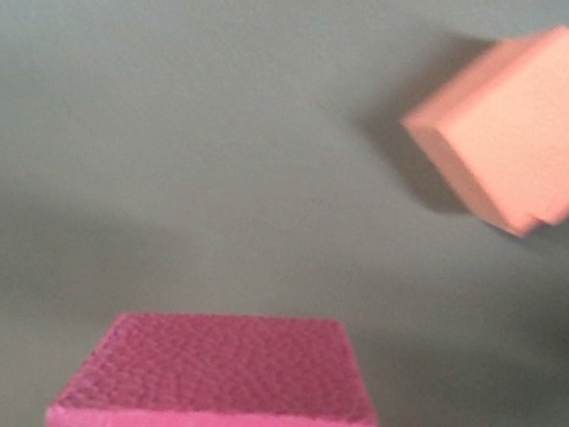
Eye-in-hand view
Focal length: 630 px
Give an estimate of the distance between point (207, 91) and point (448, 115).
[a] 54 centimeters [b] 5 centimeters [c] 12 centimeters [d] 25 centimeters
c
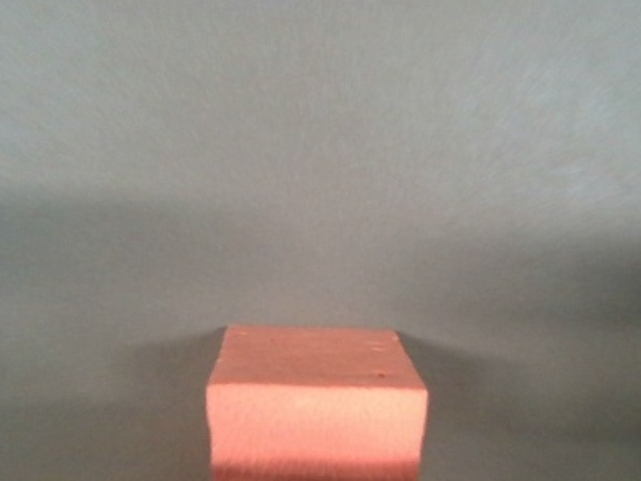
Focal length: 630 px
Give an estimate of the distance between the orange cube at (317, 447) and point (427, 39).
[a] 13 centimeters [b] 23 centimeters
a
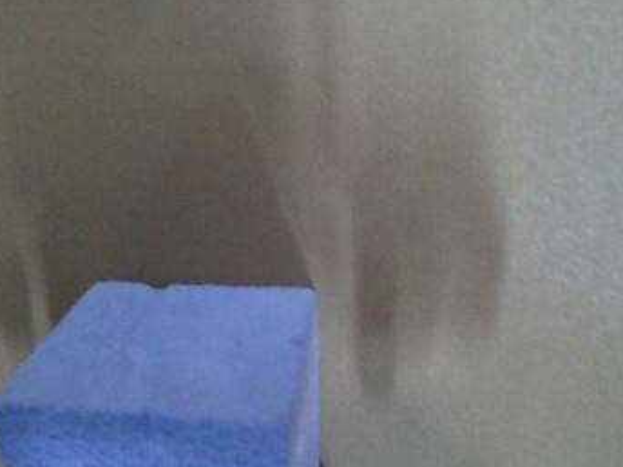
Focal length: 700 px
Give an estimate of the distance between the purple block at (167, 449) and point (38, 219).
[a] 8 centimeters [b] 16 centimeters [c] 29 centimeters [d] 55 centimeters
a
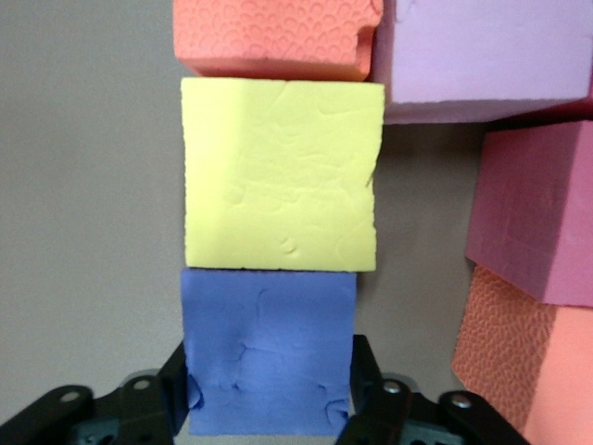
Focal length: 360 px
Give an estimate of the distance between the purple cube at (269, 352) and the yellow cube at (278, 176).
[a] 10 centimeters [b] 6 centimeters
b
